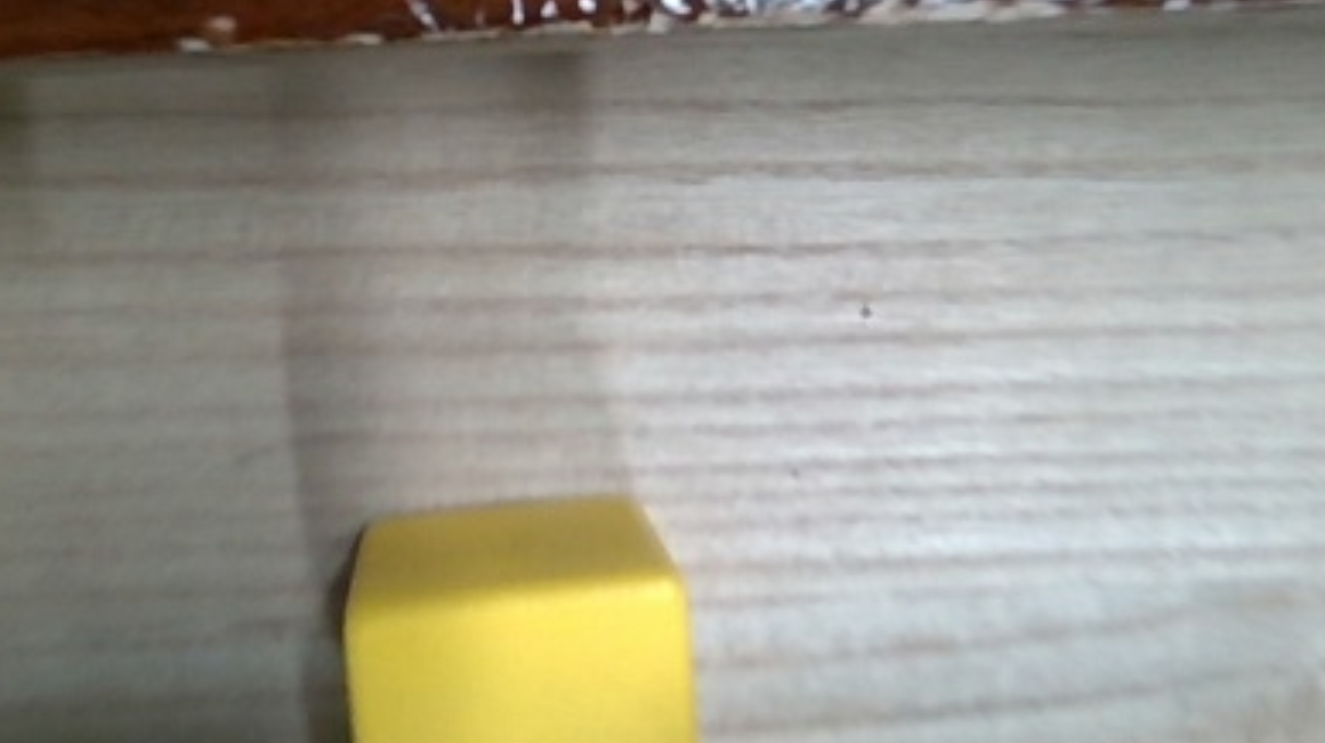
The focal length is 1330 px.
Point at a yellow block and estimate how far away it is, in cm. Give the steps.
Pixel: (511, 635)
Edges: (355, 728), (692, 690)
Size in pixels = sqrt((692 - 355)**2 + (728 - 690)**2) = 339 px
True size ~ 4.8 cm
Depth = focal length * true size / size in pixels = 1330 * 4.8 / 339 = 18.8 cm
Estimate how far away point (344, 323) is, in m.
0.231
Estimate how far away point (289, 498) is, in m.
0.235
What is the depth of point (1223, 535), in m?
0.245
